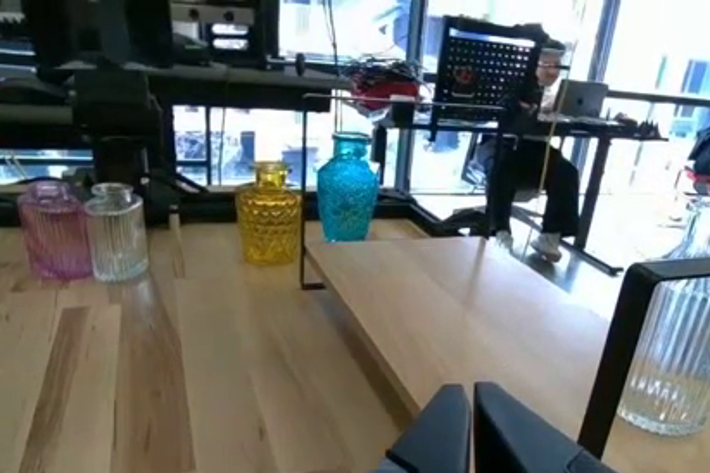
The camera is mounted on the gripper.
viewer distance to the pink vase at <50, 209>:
49 cm
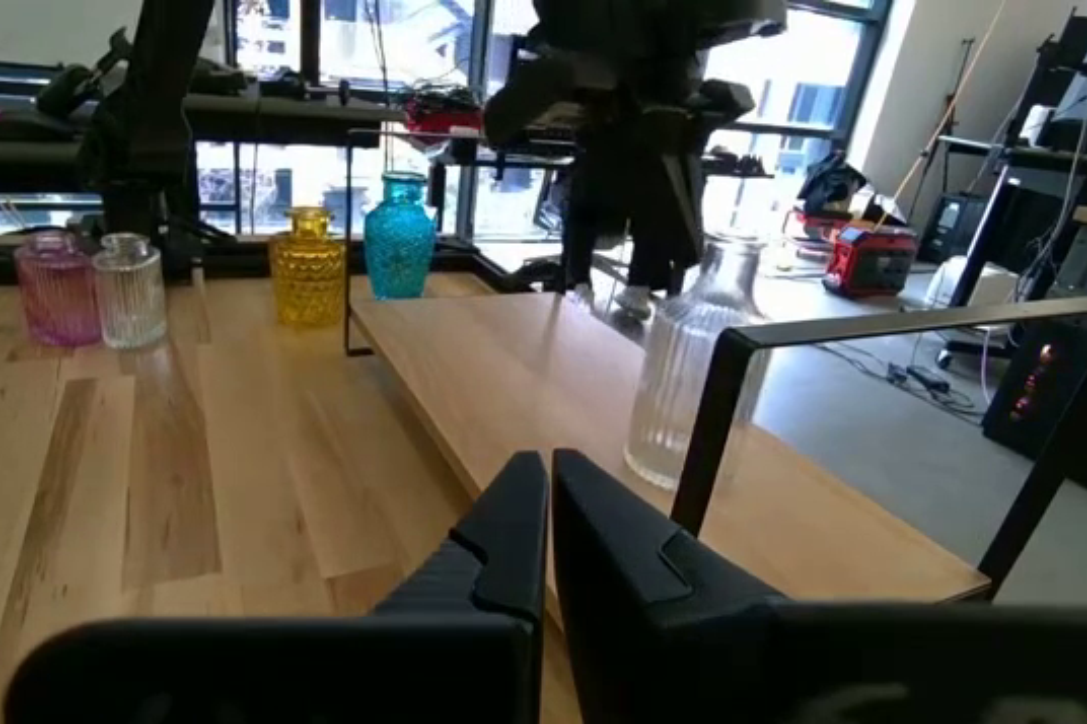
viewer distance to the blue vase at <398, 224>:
63 cm
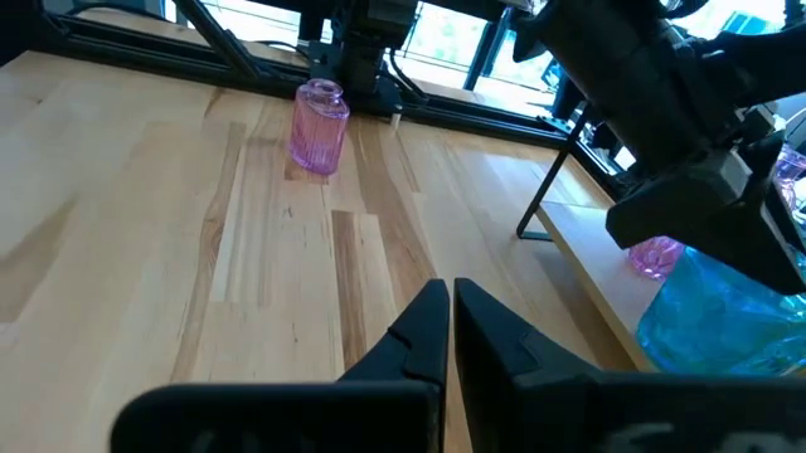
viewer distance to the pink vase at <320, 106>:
40 cm
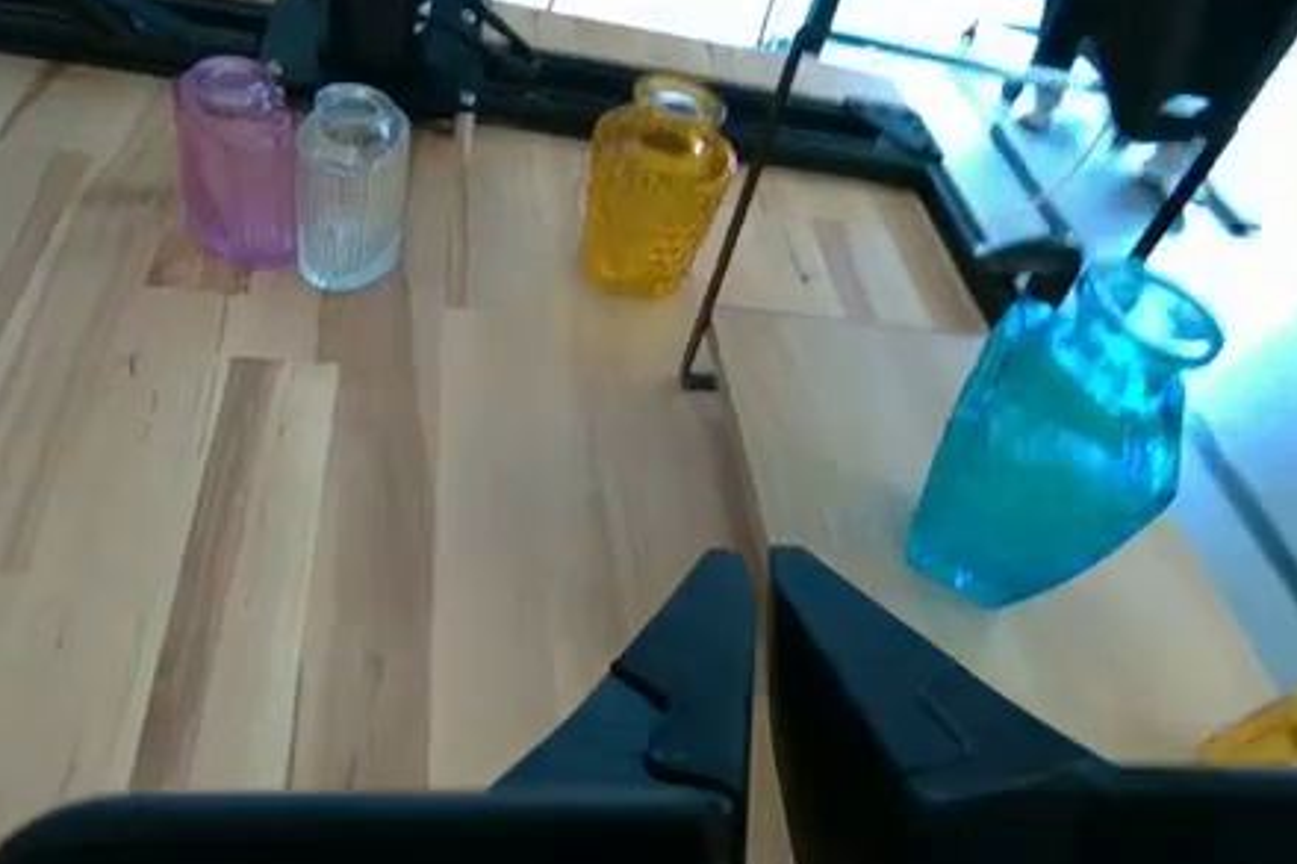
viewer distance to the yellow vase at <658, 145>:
47 cm
